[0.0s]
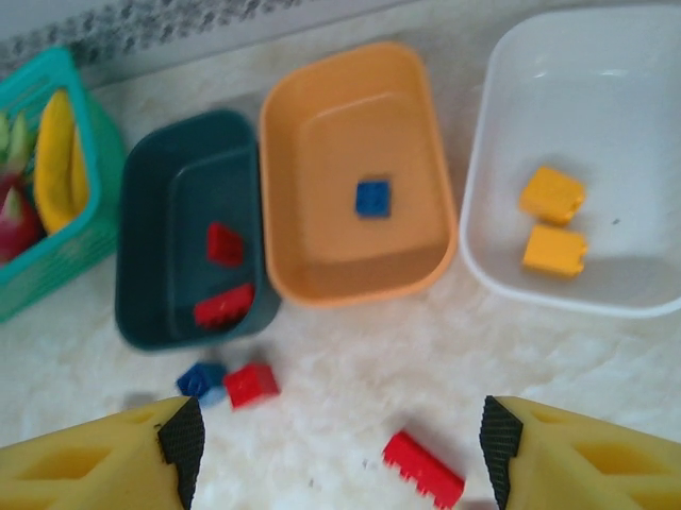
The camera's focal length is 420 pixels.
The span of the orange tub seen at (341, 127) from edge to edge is 16 cm.
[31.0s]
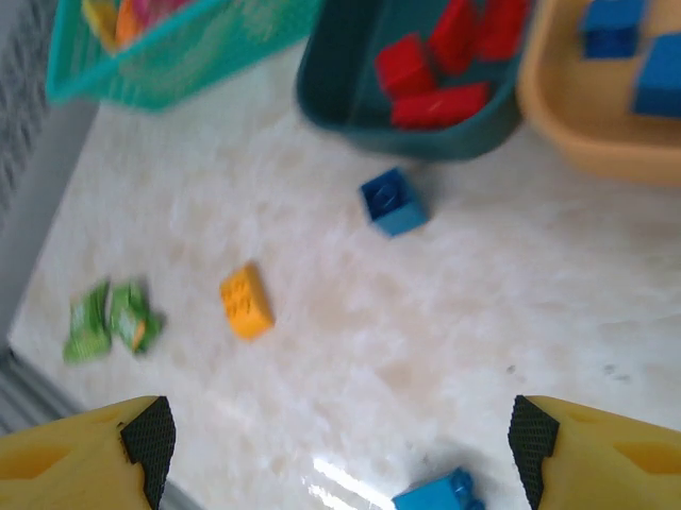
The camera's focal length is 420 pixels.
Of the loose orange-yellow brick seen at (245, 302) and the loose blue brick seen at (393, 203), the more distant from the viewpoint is the loose orange-yellow brick.
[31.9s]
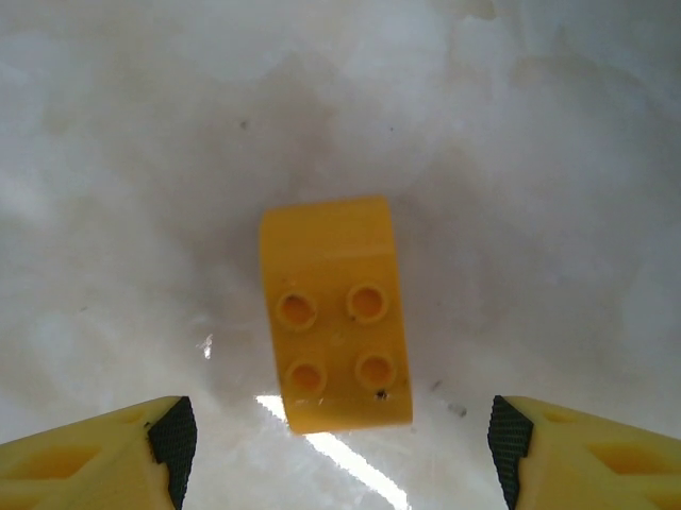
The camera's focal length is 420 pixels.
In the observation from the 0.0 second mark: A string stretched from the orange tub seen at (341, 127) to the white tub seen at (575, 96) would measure 23 cm.
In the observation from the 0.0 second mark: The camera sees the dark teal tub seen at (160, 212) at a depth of 49 cm.
